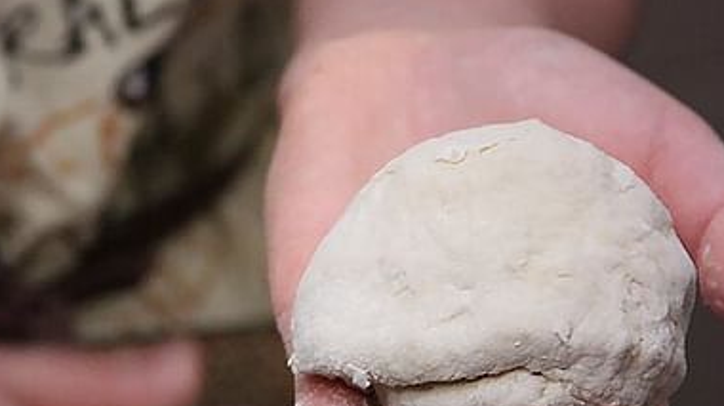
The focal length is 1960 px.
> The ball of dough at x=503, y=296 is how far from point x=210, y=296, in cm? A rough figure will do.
Roughly 24 cm in a straight line.
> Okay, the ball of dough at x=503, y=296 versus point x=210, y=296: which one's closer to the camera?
The ball of dough at x=503, y=296, it seems.
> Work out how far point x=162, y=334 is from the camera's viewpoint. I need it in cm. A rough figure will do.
Somewhere near 70 cm.
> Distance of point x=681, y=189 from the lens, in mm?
That's 488 mm.
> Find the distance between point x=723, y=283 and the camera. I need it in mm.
Roughly 466 mm.
